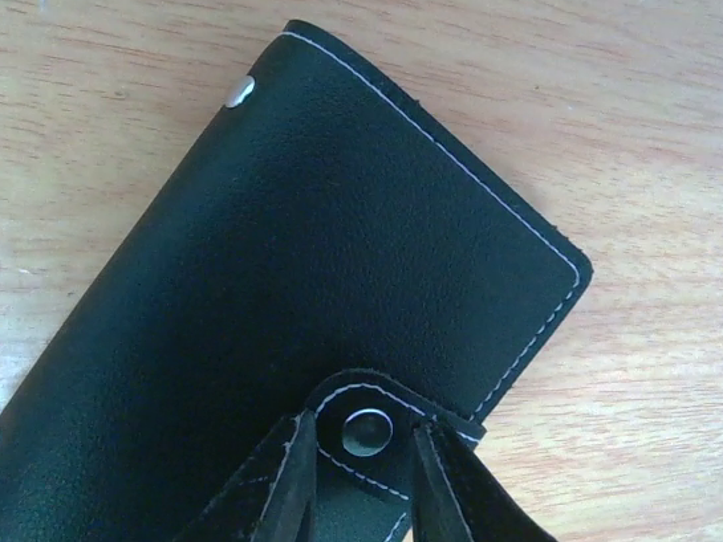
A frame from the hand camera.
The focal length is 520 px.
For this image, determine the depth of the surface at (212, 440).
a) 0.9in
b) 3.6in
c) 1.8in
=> b
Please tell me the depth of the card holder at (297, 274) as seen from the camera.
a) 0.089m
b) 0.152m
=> a
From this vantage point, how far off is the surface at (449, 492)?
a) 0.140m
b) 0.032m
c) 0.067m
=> c
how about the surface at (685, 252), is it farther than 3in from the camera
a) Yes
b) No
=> a
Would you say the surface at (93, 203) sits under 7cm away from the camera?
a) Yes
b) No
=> b
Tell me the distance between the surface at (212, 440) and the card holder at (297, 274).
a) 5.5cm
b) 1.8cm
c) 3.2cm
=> c
